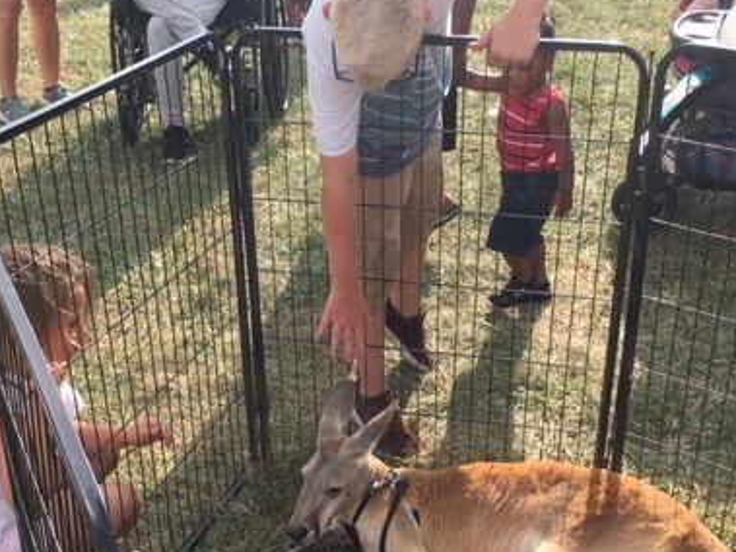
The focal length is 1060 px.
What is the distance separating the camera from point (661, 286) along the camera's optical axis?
4791mm

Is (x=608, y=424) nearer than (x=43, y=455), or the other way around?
(x=43, y=455)

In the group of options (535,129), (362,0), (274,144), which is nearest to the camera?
(362,0)

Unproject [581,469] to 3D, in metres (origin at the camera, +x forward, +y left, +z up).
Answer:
(3.06, -0.62, -0.56)

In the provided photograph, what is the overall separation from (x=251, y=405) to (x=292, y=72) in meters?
4.38

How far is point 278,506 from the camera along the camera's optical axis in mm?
3515

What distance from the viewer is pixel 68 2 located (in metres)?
9.44

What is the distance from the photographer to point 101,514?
4.44 feet

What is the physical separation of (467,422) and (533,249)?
93 cm

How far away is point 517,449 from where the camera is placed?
3.83 metres

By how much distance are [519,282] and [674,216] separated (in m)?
1.28

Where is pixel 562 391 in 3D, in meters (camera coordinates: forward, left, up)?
(4.09, -0.75, -0.45)

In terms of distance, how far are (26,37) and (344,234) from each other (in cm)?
640

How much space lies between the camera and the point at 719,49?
9.20 feet

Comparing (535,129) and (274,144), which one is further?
(274,144)

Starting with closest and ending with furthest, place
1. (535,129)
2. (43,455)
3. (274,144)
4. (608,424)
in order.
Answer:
(43,455) < (608,424) < (535,129) < (274,144)

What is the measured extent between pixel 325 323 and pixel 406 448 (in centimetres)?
83

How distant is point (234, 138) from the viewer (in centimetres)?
317

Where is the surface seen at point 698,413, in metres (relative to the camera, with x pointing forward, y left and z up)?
(3.98, -1.25, -0.52)

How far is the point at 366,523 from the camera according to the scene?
10.0ft

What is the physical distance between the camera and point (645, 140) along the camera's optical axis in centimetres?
293

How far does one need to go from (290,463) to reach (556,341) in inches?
55.3
